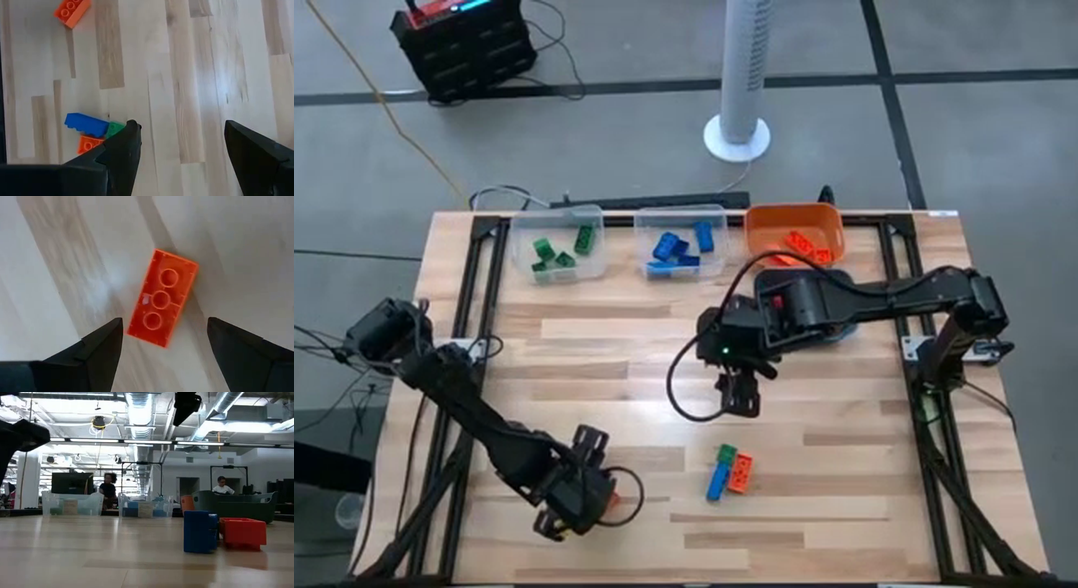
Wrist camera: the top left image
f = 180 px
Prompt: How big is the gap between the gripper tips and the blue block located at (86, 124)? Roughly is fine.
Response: It's 9 in.

